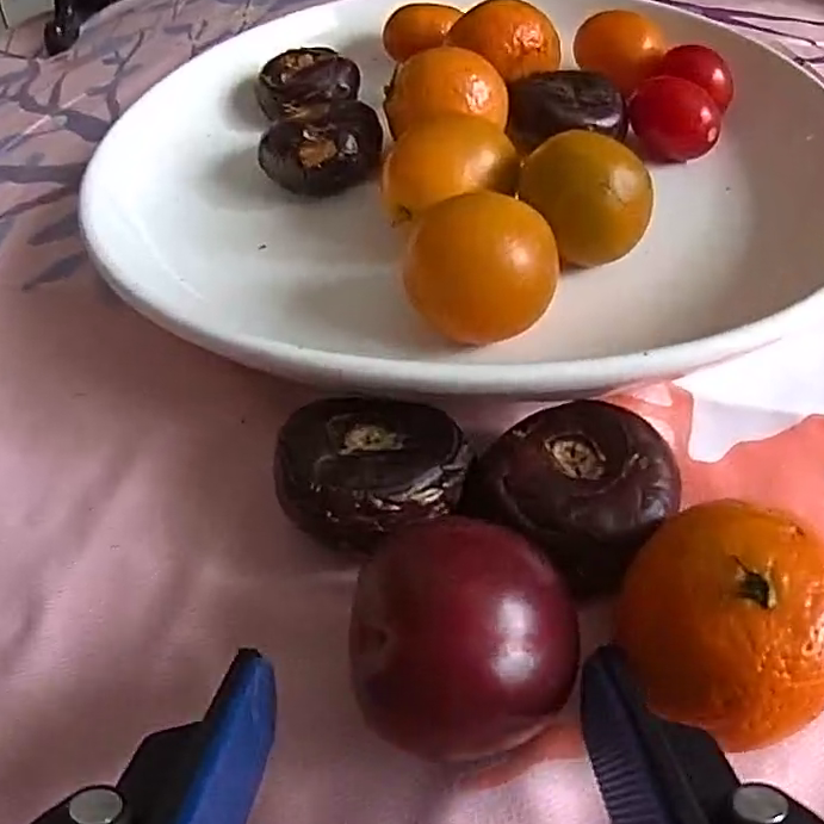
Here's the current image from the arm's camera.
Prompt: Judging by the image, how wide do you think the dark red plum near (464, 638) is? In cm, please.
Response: The estimated width of the dark red plum near (464, 638) is 3.7 cm.

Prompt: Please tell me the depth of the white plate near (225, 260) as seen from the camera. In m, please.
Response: Looking through the camera, the white plate near (225, 260) is about 0.207 m away.

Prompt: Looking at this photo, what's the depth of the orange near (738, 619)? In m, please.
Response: Along the camera's viewing axis, the orange near (738, 619) is 0.102 m out.

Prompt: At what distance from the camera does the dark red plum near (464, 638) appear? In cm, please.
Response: The dark red plum near (464, 638) lies at roughly 10.7 cm from the camera.

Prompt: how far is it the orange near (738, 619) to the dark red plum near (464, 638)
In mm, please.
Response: As the crow flies, the orange near (738, 619) to the dark red plum near (464, 638) is 42 mm.

